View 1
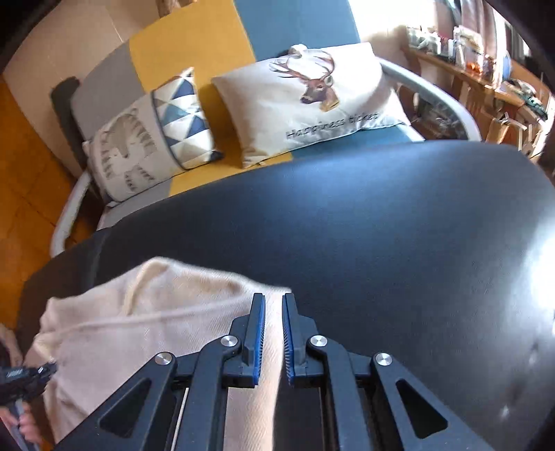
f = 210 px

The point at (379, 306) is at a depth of 11.4 cm.
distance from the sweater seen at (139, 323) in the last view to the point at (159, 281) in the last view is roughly 3.9 cm
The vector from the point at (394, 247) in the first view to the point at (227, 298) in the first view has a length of 11.7 cm.
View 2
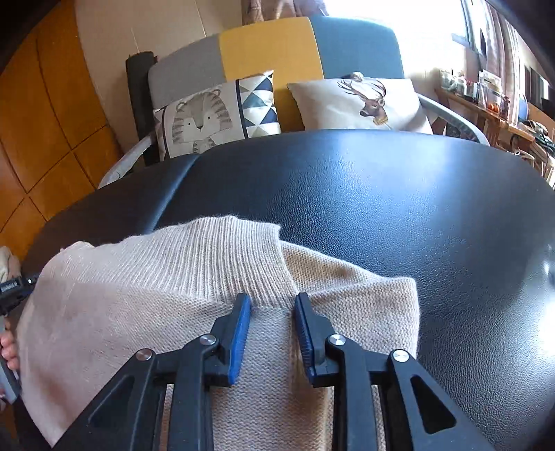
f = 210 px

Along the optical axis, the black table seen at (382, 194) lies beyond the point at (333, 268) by 5.8 cm.
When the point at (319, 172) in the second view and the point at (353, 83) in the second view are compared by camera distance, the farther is the point at (353, 83) in the second view.
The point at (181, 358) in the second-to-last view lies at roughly 6.8 cm from the camera.
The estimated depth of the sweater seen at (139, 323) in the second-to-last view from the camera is 13.3 cm.
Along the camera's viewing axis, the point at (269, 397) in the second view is 8.5 cm out.
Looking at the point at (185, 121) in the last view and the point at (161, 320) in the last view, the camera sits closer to the point at (161, 320) in the last view.
